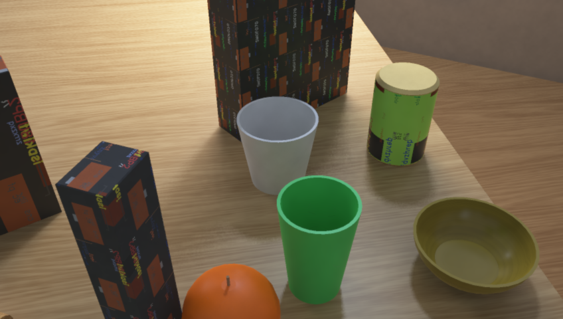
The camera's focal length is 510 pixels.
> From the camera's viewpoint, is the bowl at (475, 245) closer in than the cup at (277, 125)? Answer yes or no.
yes
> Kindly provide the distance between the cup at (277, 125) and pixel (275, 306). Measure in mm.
260 millimeters
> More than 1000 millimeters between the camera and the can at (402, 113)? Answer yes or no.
no
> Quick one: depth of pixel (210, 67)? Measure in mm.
838 millimeters
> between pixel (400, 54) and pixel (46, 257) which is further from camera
pixel (400, 54)
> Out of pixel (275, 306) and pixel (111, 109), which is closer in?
pixel (275, 306)
